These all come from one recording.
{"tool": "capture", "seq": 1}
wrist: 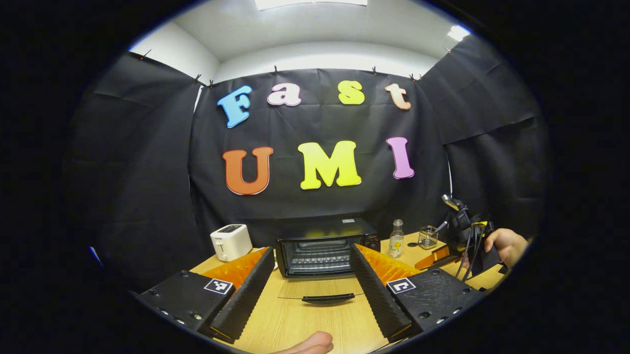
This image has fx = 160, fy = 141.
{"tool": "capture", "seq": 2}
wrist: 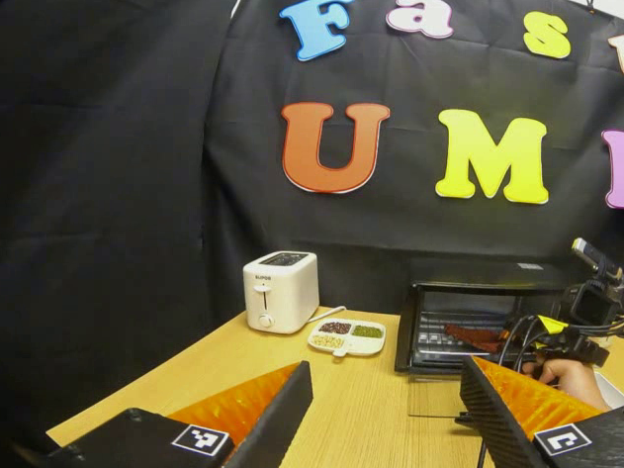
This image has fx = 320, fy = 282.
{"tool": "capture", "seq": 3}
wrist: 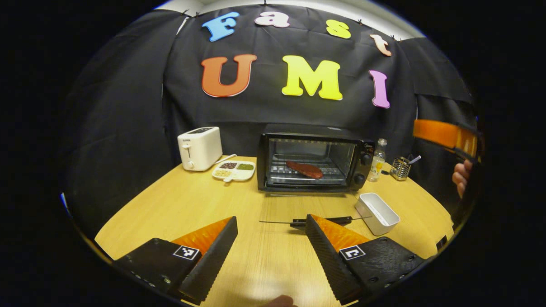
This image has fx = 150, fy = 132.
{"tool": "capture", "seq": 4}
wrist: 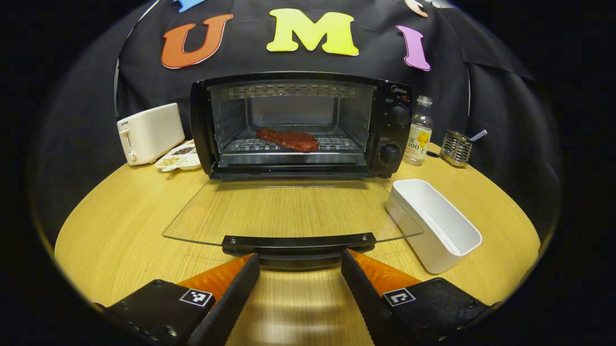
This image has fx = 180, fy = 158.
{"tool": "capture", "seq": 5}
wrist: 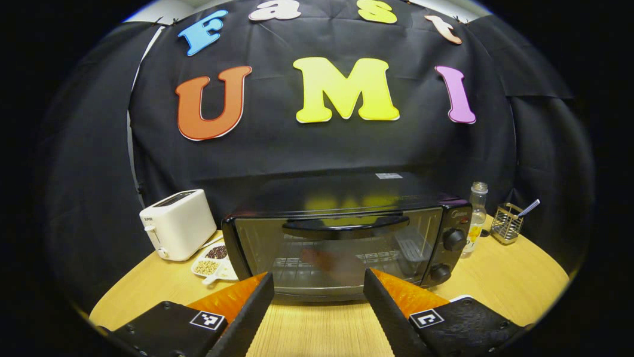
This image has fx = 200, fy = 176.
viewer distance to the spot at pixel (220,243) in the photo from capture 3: 8.6 cm
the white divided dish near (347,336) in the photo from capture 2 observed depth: 59.2 cm
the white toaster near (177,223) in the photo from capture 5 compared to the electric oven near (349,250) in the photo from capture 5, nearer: The electric oven
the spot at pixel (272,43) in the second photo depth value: 81.0 cm
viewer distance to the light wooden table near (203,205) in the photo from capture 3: 32.3 cm
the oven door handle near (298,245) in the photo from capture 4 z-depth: 13.5 cm
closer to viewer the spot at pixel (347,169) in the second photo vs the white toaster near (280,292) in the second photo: The white toaster near (280,292) in the second photo
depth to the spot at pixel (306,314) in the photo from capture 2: 66.6 cm
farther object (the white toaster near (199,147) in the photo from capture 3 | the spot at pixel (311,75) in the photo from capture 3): The spot at pixel (311,75) in the photo from capture 3
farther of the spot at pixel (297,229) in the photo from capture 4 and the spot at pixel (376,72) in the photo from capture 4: The spot at pixel (376,72) in the photo from capture 4
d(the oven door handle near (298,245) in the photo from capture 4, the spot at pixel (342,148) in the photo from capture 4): 20.8 cm
